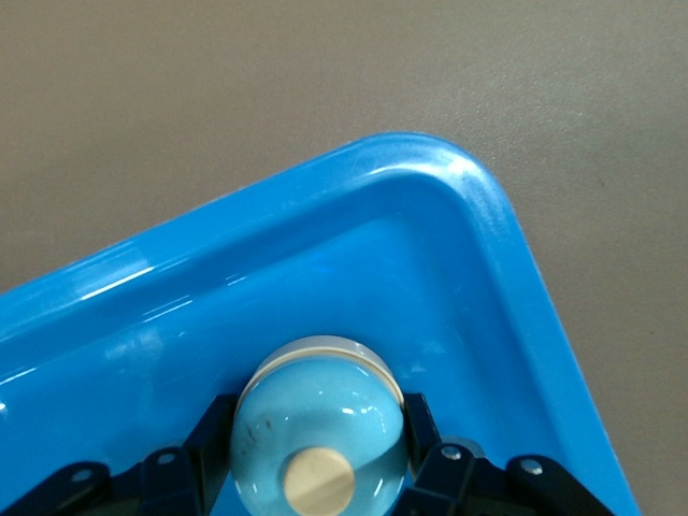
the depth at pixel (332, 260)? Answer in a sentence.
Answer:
In camera coordinates, pixel (332, 260) has a depth of 15.5 centimetres.
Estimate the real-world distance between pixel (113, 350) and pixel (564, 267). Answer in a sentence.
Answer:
Pixel (564, 267) lies at a distance from pixel (113, 350) of about 17.4 centimetres.
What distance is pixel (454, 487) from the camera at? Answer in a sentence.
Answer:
Along the camera's viewing axis, pixel (454, 487) is 9.6 centimetres out.
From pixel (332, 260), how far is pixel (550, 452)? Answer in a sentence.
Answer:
The direct distance between pixel (332, 260) and pixel (550, 452) works out to 9.8 centimetres.
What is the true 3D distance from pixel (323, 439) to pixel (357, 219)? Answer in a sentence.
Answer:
The real-world distance between pixel (323, 439) and pixel (357, 219) is approximately 7.2 centimetres.
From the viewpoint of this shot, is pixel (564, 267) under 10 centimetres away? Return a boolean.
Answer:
False
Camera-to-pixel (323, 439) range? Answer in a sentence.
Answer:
The picture puts pixel (323, 439) at a depth of 11.7 centimetres.
